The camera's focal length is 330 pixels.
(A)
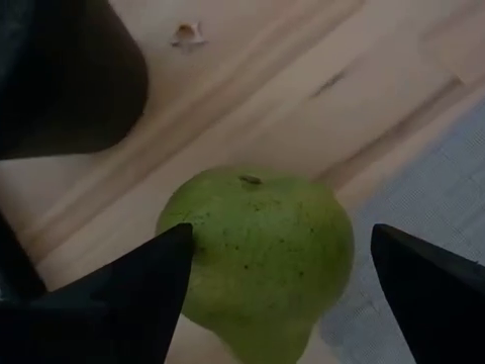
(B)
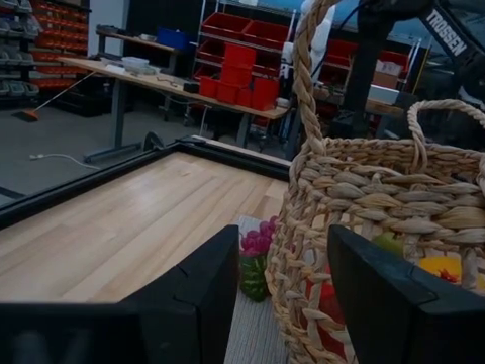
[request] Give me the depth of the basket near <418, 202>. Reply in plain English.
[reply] It's roughly 6.5 in from the lens.
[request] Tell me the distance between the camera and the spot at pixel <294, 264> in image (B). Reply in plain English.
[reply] Roughly 8.3 in.
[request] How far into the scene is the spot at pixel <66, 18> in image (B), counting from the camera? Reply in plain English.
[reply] Depth: 170.8 in.
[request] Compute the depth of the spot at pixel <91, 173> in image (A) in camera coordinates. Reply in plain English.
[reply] About 8.0 in.
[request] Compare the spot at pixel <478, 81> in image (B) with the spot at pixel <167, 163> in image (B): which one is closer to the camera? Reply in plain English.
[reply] I'd say the spot at pixel <478, 81> in image (B).
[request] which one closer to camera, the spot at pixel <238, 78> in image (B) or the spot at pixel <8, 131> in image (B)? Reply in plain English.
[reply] I'd say the spot at pixel <238, 78> in image (B).
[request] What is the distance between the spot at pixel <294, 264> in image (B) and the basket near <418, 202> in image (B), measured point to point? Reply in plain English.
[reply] Around 3.3 in, point to point.
